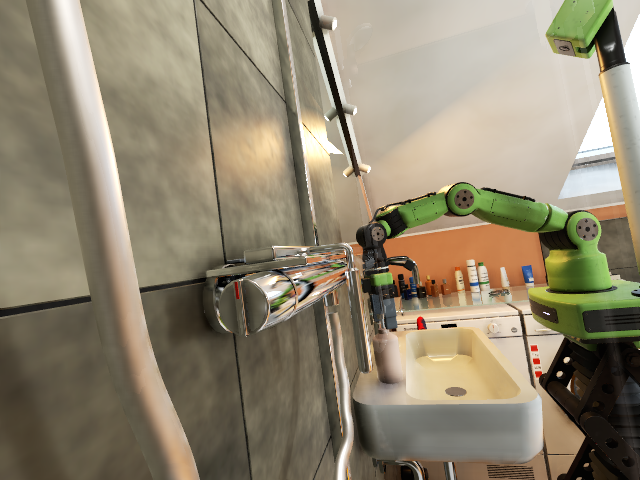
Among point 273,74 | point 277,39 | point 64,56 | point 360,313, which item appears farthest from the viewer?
point 277,39

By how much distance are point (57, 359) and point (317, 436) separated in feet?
1.389

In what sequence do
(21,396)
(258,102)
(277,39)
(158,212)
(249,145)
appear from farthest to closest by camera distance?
(277,39)
(258,102)
(249,145)
(158,212)
(21,396)

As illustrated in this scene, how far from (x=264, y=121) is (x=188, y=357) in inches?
13.72

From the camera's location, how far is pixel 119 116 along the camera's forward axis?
8.30 inches

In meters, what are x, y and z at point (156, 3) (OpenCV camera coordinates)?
(-0.140, -0.203, 0.265)

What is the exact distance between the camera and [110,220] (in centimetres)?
9.3

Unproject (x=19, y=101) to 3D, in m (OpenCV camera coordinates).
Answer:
(-0.150, -0.069, 0.154)

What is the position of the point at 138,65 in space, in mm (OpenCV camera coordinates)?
(-138, -132, 235)

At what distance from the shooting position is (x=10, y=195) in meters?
0.145

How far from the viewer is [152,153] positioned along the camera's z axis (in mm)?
235

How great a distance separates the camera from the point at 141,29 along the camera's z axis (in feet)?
0.799

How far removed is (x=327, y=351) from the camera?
0.540 metres

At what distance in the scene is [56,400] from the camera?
5.91 inches

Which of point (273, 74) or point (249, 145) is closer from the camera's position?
point (249, 145)

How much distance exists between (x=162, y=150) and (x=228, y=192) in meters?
0.093

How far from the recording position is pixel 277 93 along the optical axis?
1.783 ft

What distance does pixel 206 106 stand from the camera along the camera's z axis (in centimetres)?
31.9

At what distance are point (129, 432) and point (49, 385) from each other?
0.059 m

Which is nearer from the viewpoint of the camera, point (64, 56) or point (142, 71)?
point (64, 56)

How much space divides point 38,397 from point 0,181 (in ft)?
0.332

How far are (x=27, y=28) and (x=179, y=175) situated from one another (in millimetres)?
119

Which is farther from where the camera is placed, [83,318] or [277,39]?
[277,39]
